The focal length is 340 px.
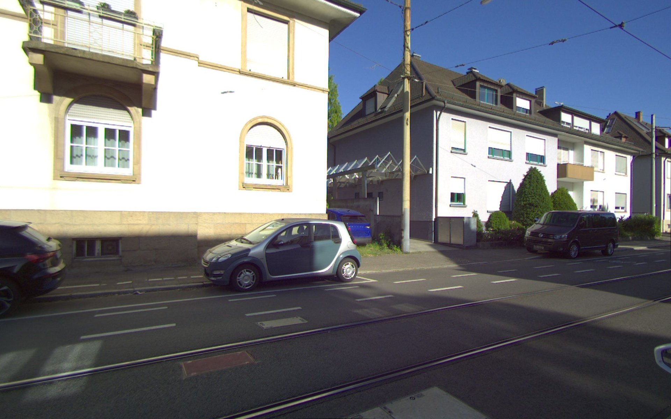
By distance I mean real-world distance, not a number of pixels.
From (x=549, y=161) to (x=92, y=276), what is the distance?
2561 cm

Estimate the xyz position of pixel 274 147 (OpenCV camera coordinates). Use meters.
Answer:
(-2.12, -2.08, 11.49)

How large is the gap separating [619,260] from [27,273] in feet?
55.2

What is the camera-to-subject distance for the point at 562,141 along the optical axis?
2544cm

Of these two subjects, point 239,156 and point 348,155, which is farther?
point 348,155

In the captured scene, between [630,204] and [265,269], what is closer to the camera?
[265,269]

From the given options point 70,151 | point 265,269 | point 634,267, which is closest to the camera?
point 265,269

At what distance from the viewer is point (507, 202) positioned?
21.0m

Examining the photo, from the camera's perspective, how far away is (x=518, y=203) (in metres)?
19.3

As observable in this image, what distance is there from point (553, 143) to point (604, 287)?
19365 mm

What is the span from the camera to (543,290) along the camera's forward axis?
7.09 m

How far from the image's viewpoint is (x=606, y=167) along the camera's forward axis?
27522 millimetres

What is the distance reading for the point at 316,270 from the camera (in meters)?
8.11

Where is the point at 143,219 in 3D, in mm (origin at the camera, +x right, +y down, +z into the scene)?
(-5112, 190, 9047)

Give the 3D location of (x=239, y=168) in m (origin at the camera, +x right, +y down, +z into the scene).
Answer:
(-3.06, -1.29, 10.67)

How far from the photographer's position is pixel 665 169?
34240mm

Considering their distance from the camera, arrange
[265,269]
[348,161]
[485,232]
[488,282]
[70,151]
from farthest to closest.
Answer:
[348,161] > [485,232] > [70,151] > [488,282] > [265,269]

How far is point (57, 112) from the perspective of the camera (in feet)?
26.7

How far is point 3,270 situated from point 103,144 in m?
4.85

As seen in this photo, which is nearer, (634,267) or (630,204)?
(634,267)

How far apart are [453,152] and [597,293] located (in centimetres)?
1238

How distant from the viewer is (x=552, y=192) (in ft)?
69.7

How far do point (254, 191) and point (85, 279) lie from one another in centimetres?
488
